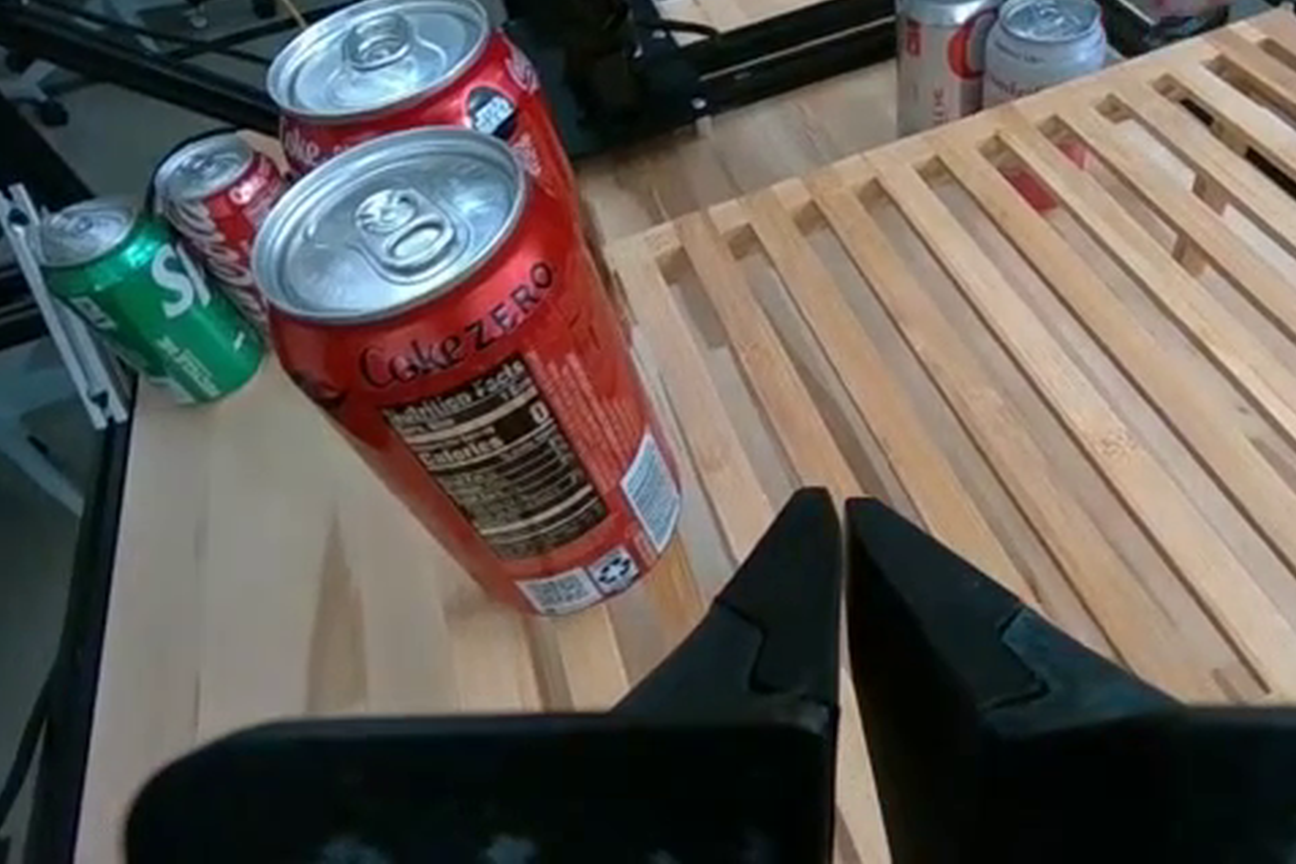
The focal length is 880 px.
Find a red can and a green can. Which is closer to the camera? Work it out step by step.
Red can: pixel (406, 63), depth ≈ 20.6 cm
Green can: pixel (120, 270), depth ≈ 47.7 cm
Depths: 20.6 < 47.7
Closer: red can
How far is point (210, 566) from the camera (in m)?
0.466
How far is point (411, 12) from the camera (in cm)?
22.1
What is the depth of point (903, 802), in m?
0.076
